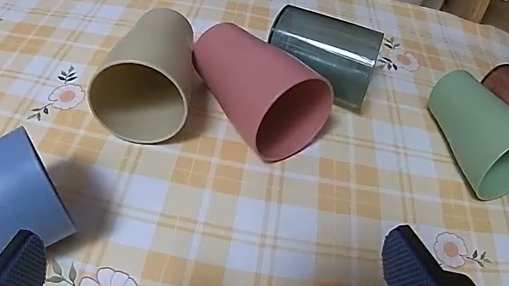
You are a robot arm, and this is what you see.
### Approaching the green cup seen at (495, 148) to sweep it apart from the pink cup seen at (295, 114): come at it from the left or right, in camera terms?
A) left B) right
A

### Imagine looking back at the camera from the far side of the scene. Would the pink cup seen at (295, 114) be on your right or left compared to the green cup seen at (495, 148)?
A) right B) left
A

